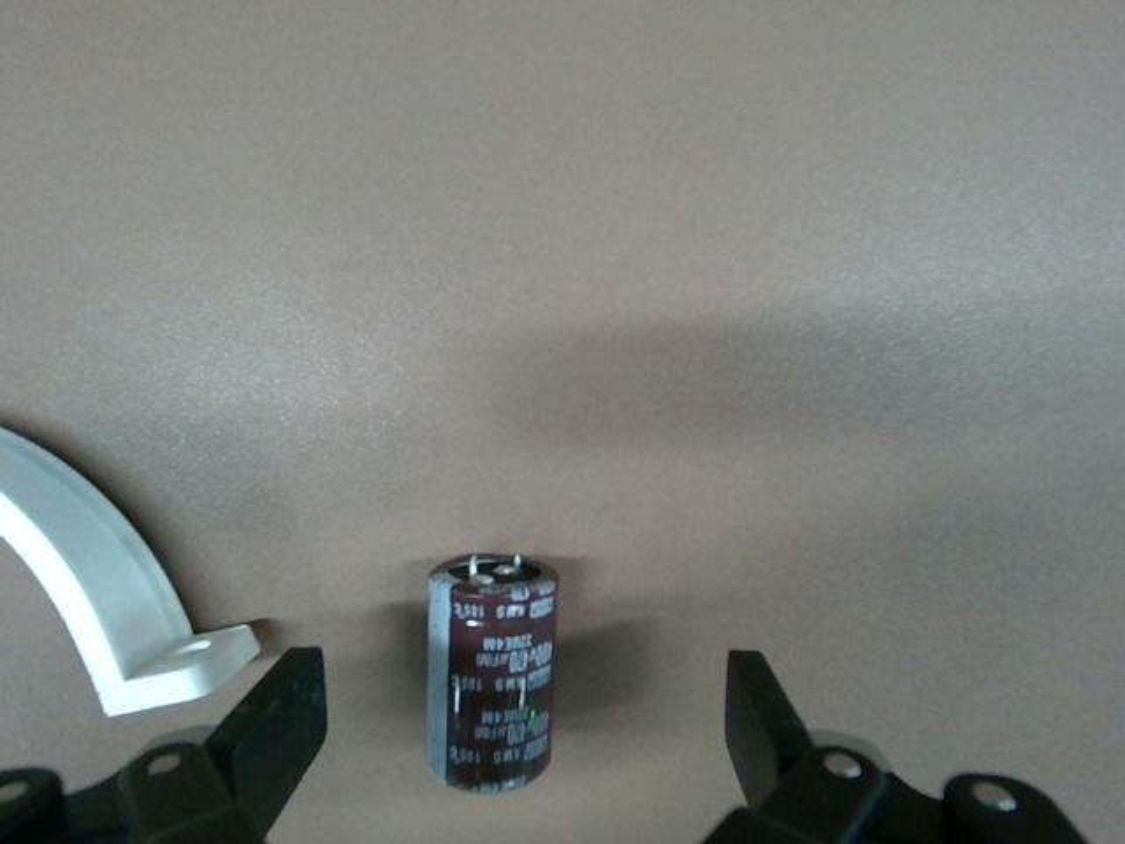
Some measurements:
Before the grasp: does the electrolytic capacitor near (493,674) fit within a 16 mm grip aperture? no
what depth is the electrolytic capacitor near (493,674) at It's roughly 146 mm from the lens.
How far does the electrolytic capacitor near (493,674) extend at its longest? I'd guess 53 mm.
